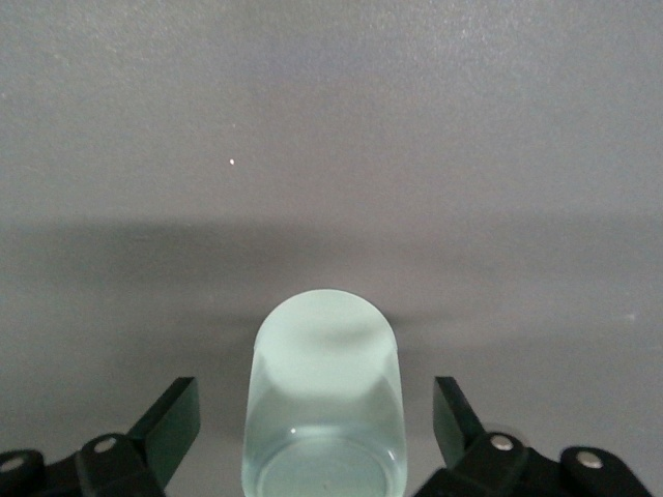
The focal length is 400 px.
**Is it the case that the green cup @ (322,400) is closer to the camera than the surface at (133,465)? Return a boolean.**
False

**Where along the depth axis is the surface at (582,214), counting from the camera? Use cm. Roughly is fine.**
Looks like 19 centimetres.

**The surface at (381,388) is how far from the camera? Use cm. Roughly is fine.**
It's 14 centimetres away.

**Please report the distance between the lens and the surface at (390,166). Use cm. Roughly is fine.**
Depth: 19 centimetres.

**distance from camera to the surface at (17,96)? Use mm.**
I'd say 174 millimetres.

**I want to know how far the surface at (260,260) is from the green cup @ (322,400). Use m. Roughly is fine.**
Close to 0.09 metres.

